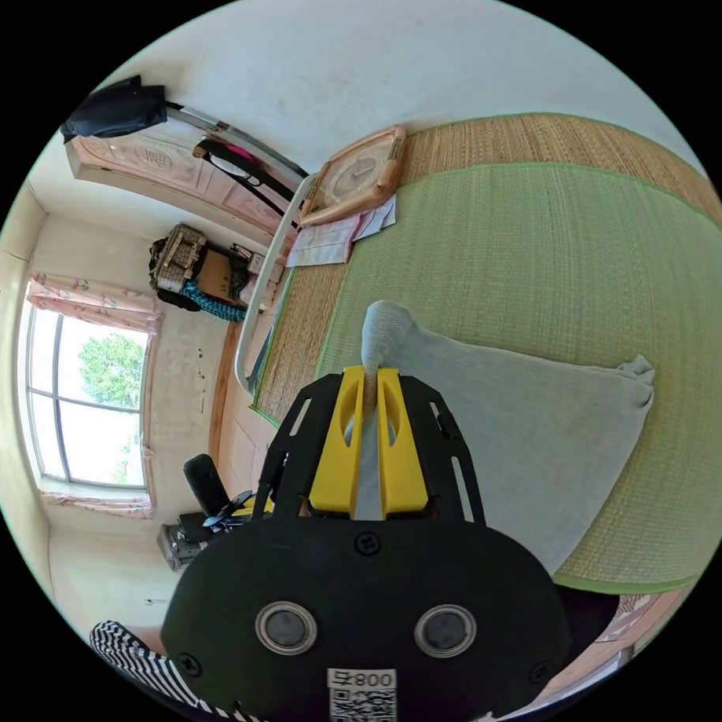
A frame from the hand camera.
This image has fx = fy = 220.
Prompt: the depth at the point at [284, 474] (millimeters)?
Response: 64mm.

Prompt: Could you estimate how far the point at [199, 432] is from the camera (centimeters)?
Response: Looks like 197.3cm.

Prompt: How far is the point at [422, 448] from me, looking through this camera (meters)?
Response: I'd say 0.072m.

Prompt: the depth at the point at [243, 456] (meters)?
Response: The depth is 1.692m.

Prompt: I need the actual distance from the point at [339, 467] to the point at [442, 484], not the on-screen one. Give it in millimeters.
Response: It comes to 34mm.

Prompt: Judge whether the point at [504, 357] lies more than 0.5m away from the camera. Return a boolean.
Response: false

